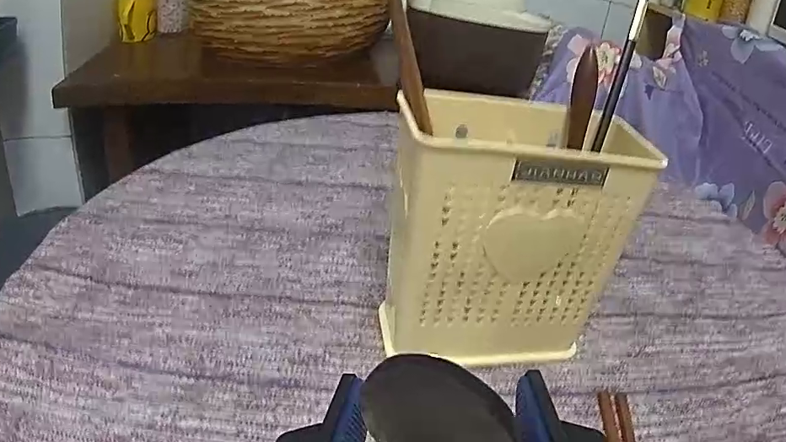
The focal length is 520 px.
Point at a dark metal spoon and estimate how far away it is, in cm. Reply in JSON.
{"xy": [433, 417], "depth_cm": 12.4}
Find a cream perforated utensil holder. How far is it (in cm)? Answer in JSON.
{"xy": [508, 230], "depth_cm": 26.5}
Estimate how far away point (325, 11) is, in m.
0.717
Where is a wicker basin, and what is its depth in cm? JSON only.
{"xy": [270, 17], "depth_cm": 69.4}
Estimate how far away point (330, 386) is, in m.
0.293
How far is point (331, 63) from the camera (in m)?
0.813
